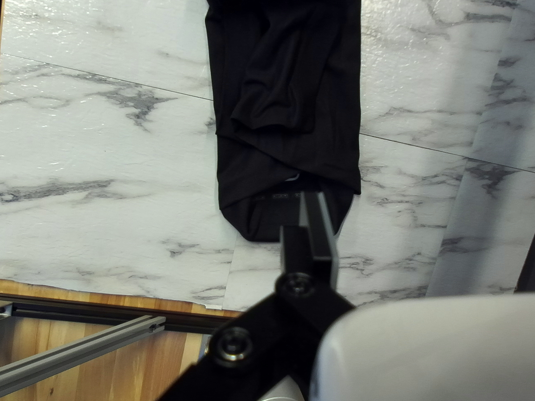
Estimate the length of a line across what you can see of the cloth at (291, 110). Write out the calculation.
Real size ≈ 18.7 cm
Opposite edges: (214, 110), (359, 110)
Size in the image = 359 - 214 = 145 px
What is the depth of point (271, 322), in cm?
10.2
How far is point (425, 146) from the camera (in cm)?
59.7
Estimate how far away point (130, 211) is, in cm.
54.3
